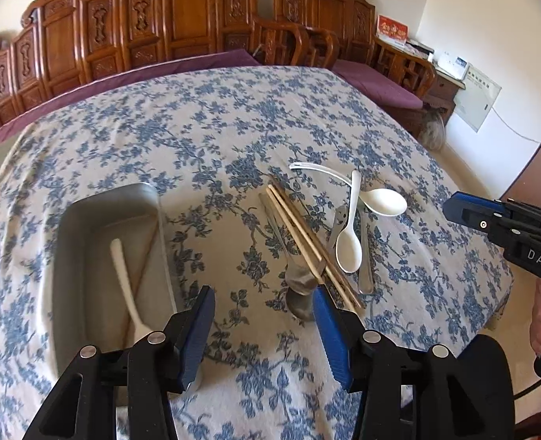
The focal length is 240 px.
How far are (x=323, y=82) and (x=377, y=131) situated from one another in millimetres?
258

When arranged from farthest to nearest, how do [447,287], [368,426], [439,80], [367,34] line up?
[367,34] > [439,80] > [447,287] > [368,426]

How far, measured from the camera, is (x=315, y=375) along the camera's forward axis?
0.186 m

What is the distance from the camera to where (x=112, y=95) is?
46.9cm

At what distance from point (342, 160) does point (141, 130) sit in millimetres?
358

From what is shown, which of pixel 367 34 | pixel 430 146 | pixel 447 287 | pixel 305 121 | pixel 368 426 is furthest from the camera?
pixel 430 146

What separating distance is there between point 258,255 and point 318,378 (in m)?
0.141

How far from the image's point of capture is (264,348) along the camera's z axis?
0.648ft

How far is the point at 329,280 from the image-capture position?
0.246 meters

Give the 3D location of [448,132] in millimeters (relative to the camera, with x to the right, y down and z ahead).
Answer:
(1373, -693, 1403)

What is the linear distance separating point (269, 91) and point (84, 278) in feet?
1.676

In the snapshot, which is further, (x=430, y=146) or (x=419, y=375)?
(x=430, y=146)

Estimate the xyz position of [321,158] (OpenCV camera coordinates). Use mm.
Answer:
(81, -98, 370)

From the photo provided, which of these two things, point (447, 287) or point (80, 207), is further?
point (447, 287)

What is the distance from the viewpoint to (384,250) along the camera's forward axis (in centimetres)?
27.8

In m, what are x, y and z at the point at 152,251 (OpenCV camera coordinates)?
(-0.128, 0.033, 0.238)

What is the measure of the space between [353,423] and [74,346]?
0.882 ft

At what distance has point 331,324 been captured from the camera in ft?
0.298

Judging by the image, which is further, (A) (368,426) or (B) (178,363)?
(B) (178,363)

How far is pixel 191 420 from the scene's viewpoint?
0.481 feet

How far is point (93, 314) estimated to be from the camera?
0.607 ft

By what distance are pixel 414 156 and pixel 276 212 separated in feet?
1.138

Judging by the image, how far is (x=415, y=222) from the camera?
31.5 centimetres
